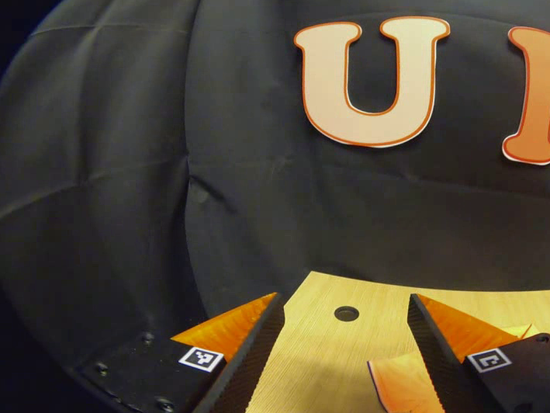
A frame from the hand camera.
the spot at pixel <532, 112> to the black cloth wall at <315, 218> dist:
55.7 centimeters
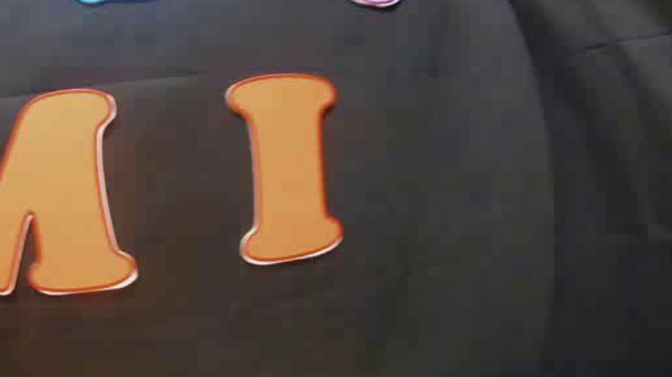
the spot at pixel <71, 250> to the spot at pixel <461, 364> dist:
73.0 centimeters
